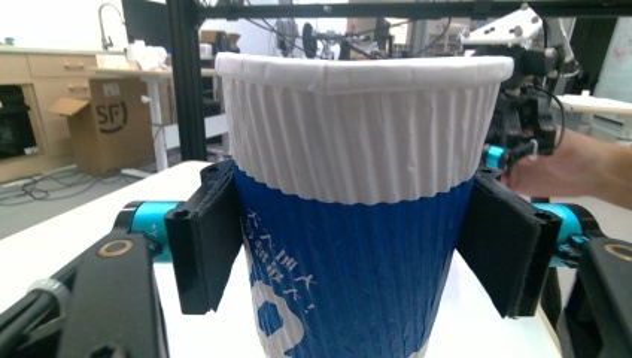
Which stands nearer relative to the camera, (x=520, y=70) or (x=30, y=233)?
(x=520, y=70)

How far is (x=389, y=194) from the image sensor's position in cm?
6.7

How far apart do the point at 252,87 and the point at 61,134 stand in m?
2.938

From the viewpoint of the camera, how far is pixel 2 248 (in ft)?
1.096

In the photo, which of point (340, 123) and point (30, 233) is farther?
point (30, 233)

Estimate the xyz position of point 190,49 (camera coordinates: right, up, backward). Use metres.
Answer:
(-0.478, 0.487, -1.220)

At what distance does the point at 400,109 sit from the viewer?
0.195 feet

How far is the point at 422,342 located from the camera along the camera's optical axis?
3.48 inches

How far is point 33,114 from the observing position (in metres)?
2.156

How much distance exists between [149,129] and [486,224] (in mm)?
2778

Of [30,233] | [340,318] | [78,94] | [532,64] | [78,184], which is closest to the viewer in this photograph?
[340,318]

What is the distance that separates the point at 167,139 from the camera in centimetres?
210.6

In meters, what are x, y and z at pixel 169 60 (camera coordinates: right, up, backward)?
(-0.979, 0.785, -2.140)

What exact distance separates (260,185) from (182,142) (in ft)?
4.537

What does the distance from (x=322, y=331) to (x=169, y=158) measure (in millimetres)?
2393

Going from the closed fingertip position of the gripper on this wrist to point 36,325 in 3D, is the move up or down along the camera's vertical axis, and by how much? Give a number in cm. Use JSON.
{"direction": "down", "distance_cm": 2.0}

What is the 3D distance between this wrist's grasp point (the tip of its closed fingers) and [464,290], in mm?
245

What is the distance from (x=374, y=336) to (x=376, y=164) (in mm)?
45

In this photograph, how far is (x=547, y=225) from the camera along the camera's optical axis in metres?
0.070

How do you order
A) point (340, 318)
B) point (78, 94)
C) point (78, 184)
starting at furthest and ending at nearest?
point (78, 94)
point (78, 184)
point (340, 318)

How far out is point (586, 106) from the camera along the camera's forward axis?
8.033ft

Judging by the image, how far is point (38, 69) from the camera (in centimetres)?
213.9

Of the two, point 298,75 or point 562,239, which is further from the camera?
point 562,239

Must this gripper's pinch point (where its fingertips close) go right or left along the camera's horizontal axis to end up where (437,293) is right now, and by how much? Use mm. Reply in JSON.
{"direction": "right", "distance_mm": 23}

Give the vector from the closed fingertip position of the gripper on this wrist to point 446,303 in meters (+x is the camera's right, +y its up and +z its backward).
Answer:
(0.105, -0.102, -0.169)

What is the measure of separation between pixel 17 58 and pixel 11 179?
771 millimetres

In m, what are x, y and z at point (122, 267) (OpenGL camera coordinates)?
(-0.037, -0.017, -0.061)
